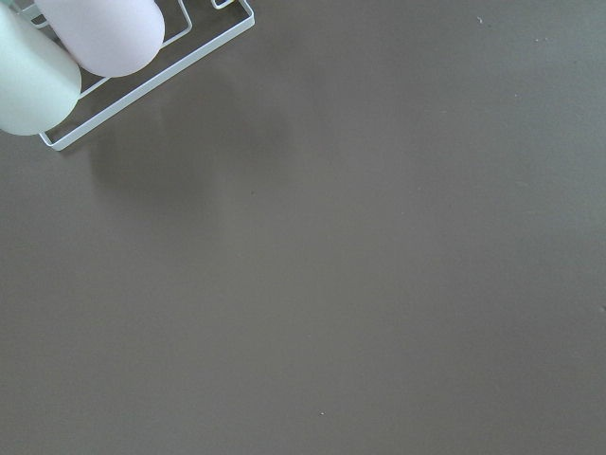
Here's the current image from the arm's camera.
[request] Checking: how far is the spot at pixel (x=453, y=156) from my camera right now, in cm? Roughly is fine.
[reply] Approximately 43 cm.
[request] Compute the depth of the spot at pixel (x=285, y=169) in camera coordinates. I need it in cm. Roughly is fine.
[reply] I'd say 42 cm.
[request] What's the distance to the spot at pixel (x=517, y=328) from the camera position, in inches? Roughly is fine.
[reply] It's roughly 16 in from the lens.
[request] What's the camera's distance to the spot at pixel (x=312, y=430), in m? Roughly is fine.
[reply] About 0.39 m from the camera.
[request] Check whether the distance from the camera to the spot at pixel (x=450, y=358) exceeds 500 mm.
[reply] no
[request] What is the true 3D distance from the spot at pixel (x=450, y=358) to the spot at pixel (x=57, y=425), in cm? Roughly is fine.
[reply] Best guess: 36 cm.
